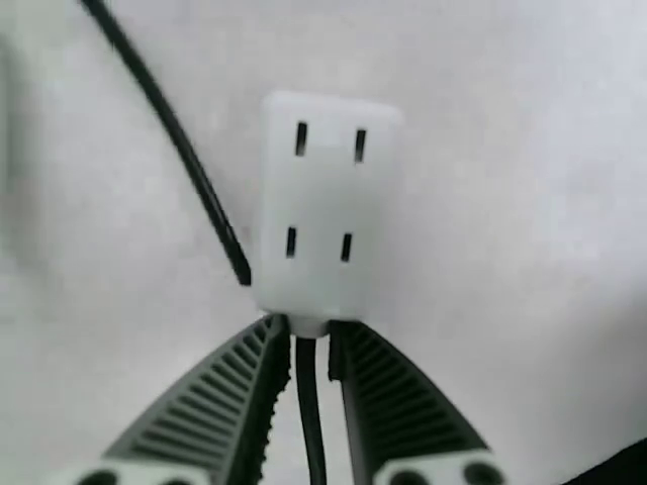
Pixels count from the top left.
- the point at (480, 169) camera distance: 5.4 inches
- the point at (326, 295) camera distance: 5.3 inches
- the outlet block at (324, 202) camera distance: 5.0 inches
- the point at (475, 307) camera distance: 6.7 inches
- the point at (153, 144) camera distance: 4.9 inches
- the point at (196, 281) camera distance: 6.1 inches
